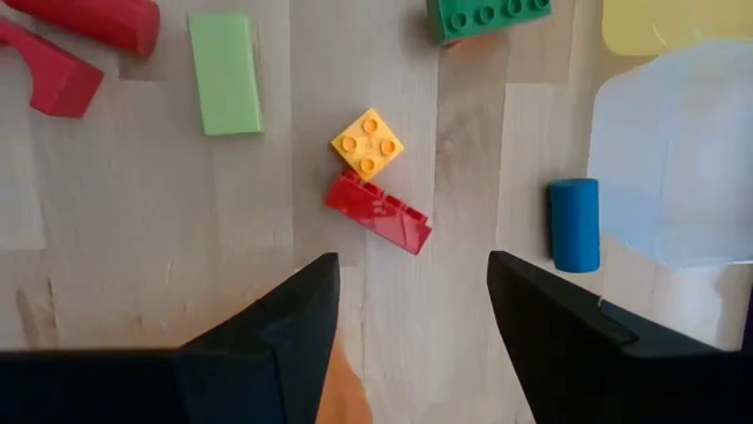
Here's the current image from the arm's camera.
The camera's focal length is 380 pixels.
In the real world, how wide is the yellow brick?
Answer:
3.1 cm
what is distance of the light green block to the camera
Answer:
19.6 cm
